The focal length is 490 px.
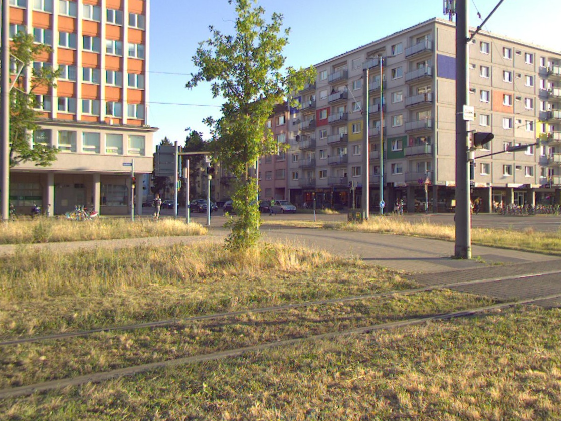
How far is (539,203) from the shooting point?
58.0 m

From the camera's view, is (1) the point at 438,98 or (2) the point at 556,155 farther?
(2) the point at 556,155

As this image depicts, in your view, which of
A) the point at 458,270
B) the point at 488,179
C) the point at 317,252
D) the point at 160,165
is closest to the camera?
the point at 458,270

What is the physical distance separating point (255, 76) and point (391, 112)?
173ft

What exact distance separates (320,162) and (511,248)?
2356 inches

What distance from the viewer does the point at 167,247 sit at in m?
12.4

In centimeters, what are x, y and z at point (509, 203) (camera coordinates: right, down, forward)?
(2831, -79, 6220)

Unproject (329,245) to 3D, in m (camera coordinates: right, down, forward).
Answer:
(1.29, 0.88, 13.14)

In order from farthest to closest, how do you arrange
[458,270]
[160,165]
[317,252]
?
[160,165]
[317,252]
[458,270]

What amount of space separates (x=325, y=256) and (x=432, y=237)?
6.15 m

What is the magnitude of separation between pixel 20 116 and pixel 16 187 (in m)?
14.8

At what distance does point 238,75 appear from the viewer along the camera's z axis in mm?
10159

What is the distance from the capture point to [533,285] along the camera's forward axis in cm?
843

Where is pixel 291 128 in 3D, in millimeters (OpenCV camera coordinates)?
(1652, -12778, 79470)

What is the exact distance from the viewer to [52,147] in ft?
120

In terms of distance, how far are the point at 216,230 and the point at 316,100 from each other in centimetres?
5835

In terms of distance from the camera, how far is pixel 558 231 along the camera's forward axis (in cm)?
1697

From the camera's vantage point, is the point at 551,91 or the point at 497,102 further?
the point at 551,91

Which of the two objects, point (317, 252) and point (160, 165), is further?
point (160, 165)

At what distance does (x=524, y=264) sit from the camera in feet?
36.0

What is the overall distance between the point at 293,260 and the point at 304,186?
2625 inches

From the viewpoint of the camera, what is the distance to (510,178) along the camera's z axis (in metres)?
62.7

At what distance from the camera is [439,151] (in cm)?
5585
